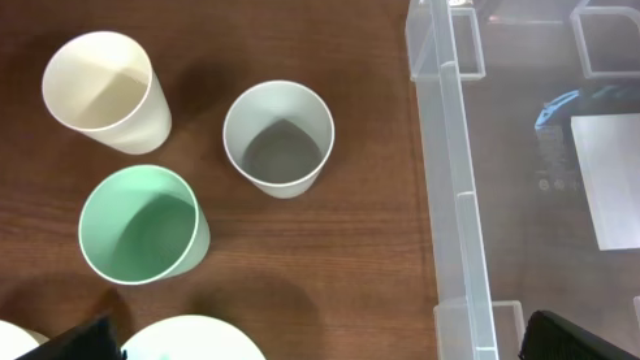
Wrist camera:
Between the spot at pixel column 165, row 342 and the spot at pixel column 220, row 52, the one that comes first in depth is the spot at pixel column 165, row 342.
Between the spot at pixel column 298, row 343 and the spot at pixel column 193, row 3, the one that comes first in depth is the spot at pixel column 298, row 343.
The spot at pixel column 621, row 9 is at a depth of forty-two centimetres.
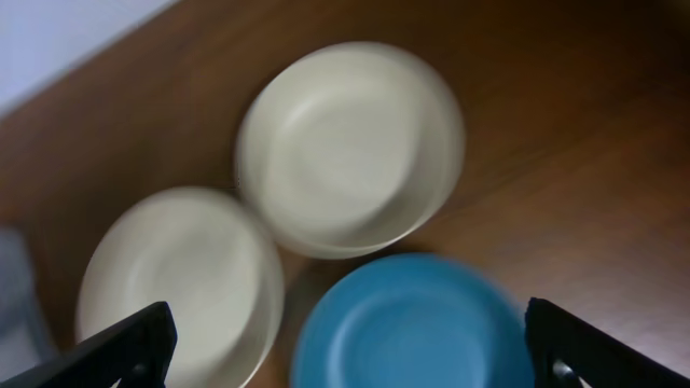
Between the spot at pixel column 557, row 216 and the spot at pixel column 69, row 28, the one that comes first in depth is the spot at pixel column 557, row 216.
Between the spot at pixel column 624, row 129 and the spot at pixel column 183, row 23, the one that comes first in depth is the spot at pixel column 624, row 129.
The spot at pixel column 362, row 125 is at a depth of thirty-eight centimetres.
